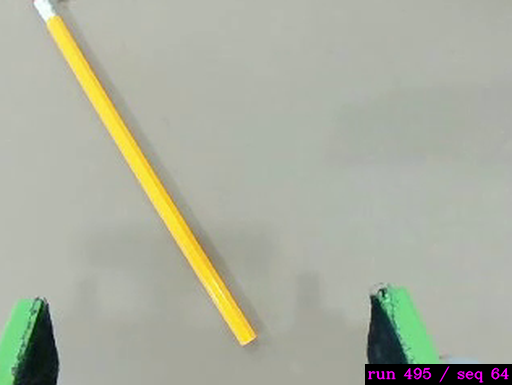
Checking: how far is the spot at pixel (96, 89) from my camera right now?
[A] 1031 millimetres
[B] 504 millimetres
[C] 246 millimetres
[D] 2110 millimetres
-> C
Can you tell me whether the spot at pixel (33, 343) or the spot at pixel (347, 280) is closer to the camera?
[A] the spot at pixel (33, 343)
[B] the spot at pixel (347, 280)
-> A
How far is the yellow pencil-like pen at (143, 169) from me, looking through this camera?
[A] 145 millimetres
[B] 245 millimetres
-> B
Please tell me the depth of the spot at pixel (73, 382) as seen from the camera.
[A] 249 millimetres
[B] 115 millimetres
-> A
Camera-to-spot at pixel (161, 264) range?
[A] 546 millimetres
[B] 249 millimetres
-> B
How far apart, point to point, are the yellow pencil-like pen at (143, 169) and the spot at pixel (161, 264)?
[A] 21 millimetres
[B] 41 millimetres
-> B
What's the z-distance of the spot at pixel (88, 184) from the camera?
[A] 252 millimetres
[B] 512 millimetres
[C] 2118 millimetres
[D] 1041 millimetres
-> A
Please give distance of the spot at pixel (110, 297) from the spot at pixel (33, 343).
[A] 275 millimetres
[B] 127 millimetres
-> B
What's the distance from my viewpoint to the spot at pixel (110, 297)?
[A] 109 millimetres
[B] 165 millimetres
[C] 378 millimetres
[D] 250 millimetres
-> D
